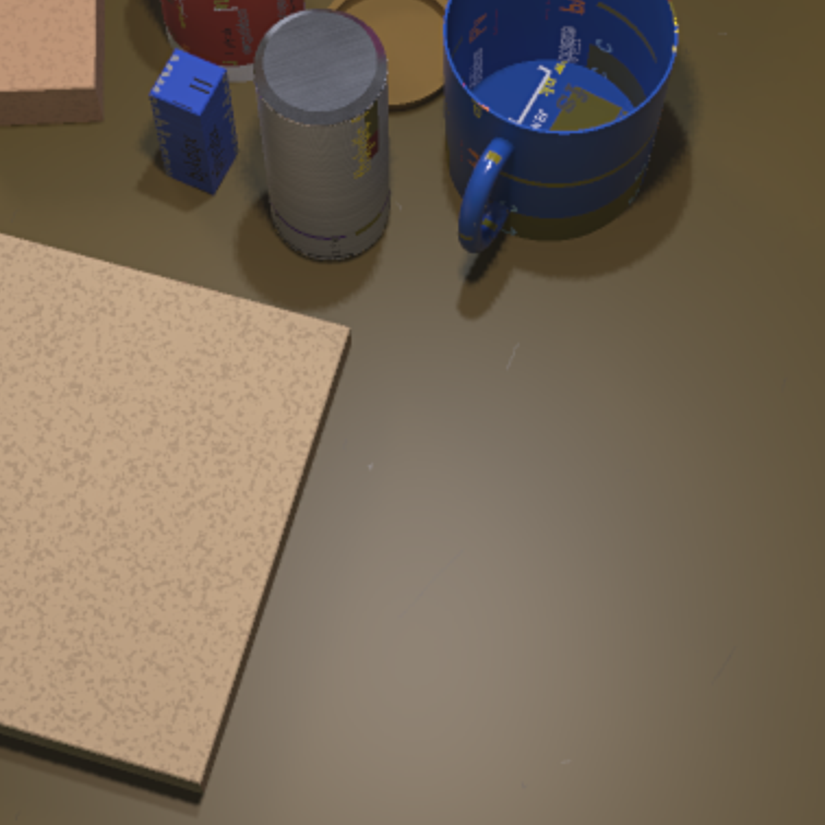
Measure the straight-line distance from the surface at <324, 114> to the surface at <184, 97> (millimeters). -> 92
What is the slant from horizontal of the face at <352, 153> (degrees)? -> 90
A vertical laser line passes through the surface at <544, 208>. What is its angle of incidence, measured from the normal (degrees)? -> 88
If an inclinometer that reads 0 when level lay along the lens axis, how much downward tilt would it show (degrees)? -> 69
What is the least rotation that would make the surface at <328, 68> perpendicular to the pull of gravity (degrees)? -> 0
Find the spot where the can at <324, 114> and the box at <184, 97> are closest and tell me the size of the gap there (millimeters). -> 24
